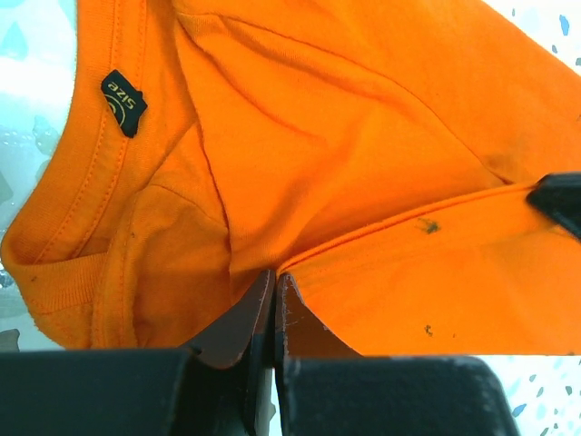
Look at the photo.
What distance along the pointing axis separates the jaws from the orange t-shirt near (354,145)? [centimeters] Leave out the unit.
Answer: 5.5
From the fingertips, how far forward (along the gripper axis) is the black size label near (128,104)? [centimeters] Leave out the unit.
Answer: 3.7
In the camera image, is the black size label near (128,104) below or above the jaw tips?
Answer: above
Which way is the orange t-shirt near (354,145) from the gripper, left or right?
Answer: right
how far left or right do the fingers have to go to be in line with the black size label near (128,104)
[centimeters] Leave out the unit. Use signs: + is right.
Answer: -5.3
